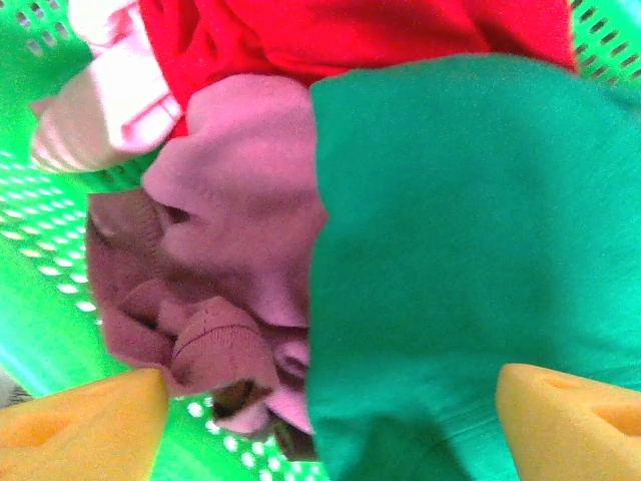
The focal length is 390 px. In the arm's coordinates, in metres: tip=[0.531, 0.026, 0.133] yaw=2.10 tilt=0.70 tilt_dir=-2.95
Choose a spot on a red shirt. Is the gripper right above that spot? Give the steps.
Red shirt: pixel (331, 34)
Going straight down, the gripper lands at: (326, 381)
Gap right in the image ≈ 0.005 m
Gap up in the image ≈ 0.108 m
Image right, in the arm's axes = (cos(yaw), sin(yaw)) = (cos(2.10), sin(2.10)) = (-0.505, 0.863)
Image up, in the arm's axes = (-sin(yaw), cos(yaw)) = (-0.863, -0.505)
Move = gap right × image right + gap up × image up = 0.005 × (-0.505, 0.863) + 0.108 × (-0.863, -0.505) = (-0.096, -0.050) m
Goal = tip + move = (0.531, 0.026) + (-0.096, -0.050) = (0.435, -0.024) m
Length of the move = √((-0.096)² + (-0.050)²) = 0.108 m
Lined up (within 0.02 m)? 0.108 ≥ 0.02, so no
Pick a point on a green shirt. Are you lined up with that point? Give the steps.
Green shirt: pixel (471, 261)
Going straight down, the gripper lands at: (326, 381)
Gap right in the image ≈ 0.033 m
Gap up in the image ≈ 0.029 m
Image right, in the arm's axes = (cos(yaw), sin(yaw)) = (cos(2.10), sin(2.10)) = (-0.505, 0.863)
Image up, in the arm's axes = (-sin(yaw), cos(yaw)) = (-0.863, -0.505)
Move = gap right × image right + gap up × image up = 0.033 × (-0.505, 0.863) + 0.029 × (-0.863, -0.505) = (-0.042, 0.014) m
Goal = tip + move = (0.531, 0.026) + (-0.042, 0.014) = (0.489, 0.040) m
Length of the move = √((-0.042)² + 0.014²) = 0.044 m
Lined up (within 0.02 m)? 0.044 ≥ 0.02, so no
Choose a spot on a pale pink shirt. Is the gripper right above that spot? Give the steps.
Pale pink shirt: pixel (111, 90)
Going straight down, the gripper lands at: (326, 381)
Gap right in the image ≈ -0.075 m
Gap up in the image ≈ 0.110 m
Image right, in the arm's axes = (cos(yaw), sin(yaw)) = (cos(2.10), sin(2.10)) = (-0.505, 0.863)
Image up, in the arm's axes = (-sin(yaw), cos(yaw)) = (-0.863, -0.505)
Move = gap right × image right + gap up × image up = -0.075 × (-0.505, 0.863) + 0.110 × (-0.863, -0.505) = (-0.057, -0.120) m
Goal = tip + move = (0.531, 0.026) + (-0.057, -0.120) = (0.474, -0.094) m
Length of the move = √((-0.057)² + (-0.120)²) = 0.133 m
Lined up (within 0.02 m)? 0.133 ≥ 0.02, so no
